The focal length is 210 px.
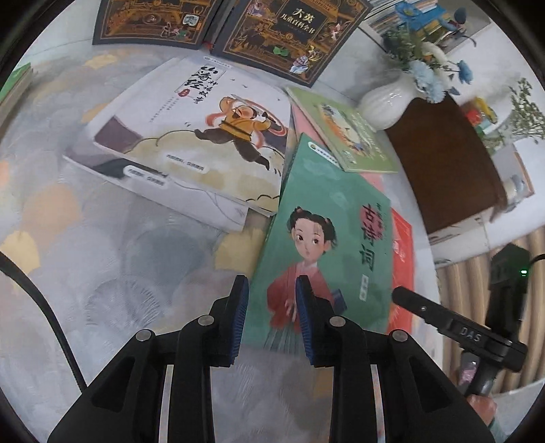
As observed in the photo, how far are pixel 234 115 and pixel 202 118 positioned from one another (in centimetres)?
3.8

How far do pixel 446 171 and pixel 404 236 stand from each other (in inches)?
9.44

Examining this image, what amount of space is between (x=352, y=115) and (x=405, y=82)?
147 mm

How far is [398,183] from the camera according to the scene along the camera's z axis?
0.375m

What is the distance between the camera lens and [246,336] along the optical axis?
0.137 meters

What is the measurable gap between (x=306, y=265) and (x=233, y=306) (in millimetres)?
101

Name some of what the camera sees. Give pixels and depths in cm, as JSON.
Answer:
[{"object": "table", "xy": [136, 273], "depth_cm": 11.6}, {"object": "green book", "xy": [327, 245], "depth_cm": 19.5}]

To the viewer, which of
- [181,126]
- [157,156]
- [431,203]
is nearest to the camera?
[157,156]

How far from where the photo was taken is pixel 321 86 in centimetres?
36.8

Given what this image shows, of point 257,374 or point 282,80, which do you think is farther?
point 282,80

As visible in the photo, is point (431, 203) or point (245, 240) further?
point (431, 203)

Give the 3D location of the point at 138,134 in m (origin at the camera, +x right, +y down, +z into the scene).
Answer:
(-0.118, -0.083, 0.147)

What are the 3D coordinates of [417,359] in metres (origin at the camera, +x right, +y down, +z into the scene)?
(0.052, 0.047, 0.049)

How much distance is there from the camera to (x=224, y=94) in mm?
213

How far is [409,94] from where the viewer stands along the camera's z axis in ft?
0.944

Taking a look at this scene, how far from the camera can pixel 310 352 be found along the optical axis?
0.070 m

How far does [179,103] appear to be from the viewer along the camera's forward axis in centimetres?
18.1

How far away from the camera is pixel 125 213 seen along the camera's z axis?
12.4 cm
